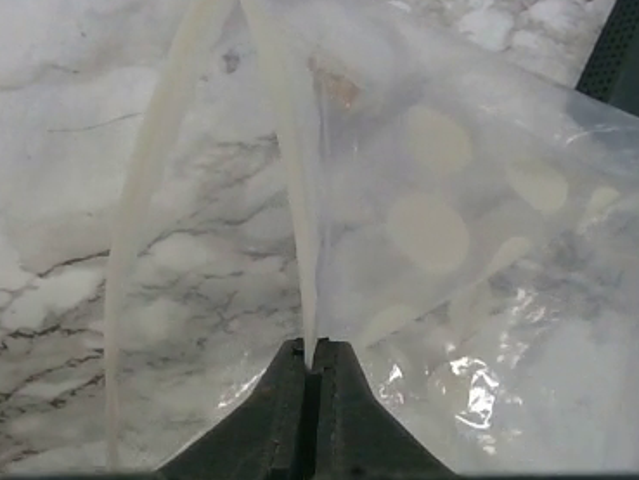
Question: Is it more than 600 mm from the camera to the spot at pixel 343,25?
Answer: Nope

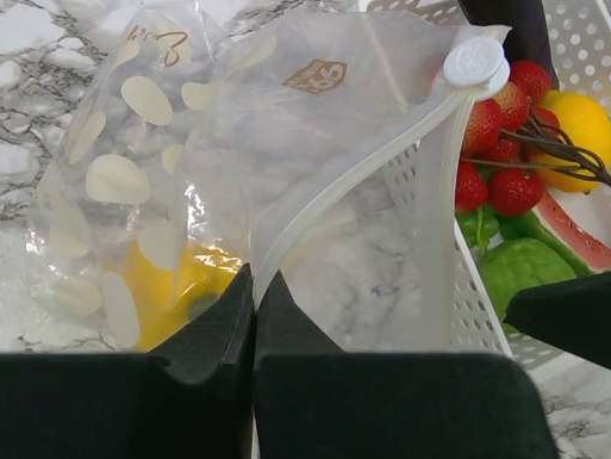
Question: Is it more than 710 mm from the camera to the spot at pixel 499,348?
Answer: Nope

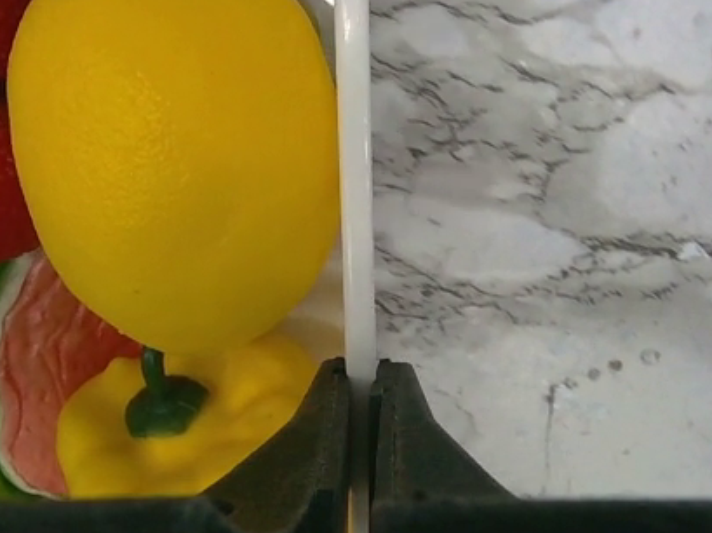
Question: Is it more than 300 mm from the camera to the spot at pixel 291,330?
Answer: Nope

